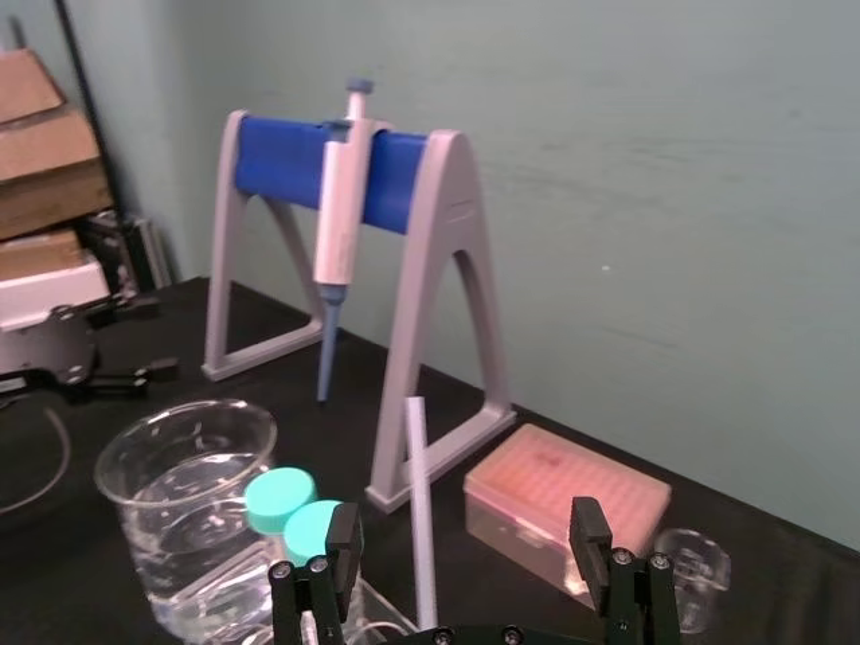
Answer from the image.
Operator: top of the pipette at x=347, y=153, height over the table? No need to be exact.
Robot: 287 millimetres.
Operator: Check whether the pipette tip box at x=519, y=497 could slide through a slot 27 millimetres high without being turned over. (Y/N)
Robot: N.
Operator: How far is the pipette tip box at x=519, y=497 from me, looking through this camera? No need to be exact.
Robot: 352 millimetres.
